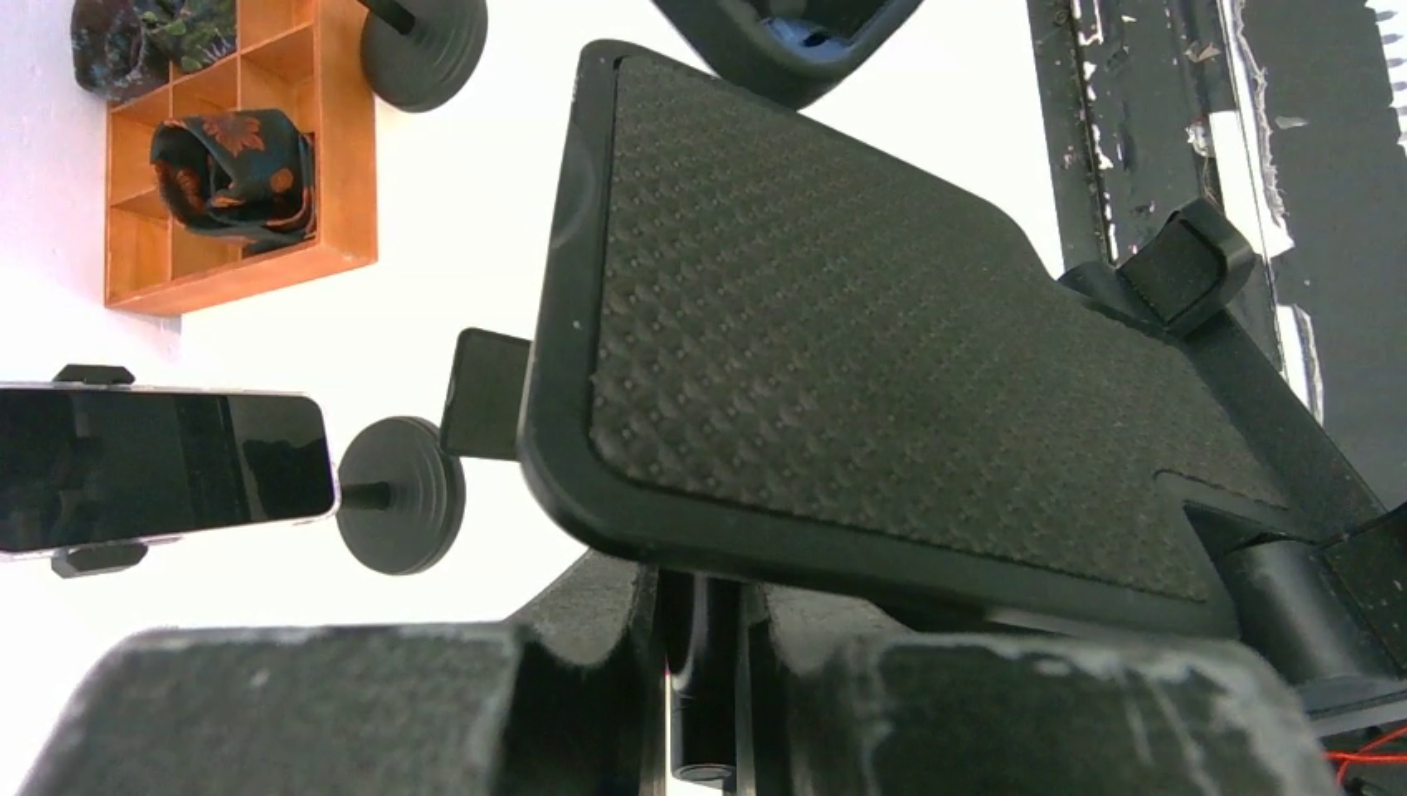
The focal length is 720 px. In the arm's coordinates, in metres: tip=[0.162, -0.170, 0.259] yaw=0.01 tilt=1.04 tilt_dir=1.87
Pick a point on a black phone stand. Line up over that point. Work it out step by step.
Black phone stand: at (105, 559)
Spot straight below the gripper: (916, 475)
Error right in the image: about -0.307 m
Error up in the image: about -0.035 m
Image right, in the arm's axes = (cos(yaw), sin(yaw)) = (cos(0.01), sin(0.01)) = (1.000, 0.010)
Image up, in the arm's axes = (-sin(yaw), cos(yaw)) = (-0.010, 1.000)
Move = error right * image right + error up * image up = -0.307 * (1.000, 0.010) + (-0.035) * (-0.010, 1.000) = (-0.307, -0.038) m
New position = tip + move = (0.162, -0.170) + (-0.307, -0.038) = (-0.145, -0.208) m
Distance to move = sqrt((-0.307)^2 + (-0.038)^2) = 0.309 m
Lined up to begin with (within 0.02 m)? 0.309 >= 0.02, so no
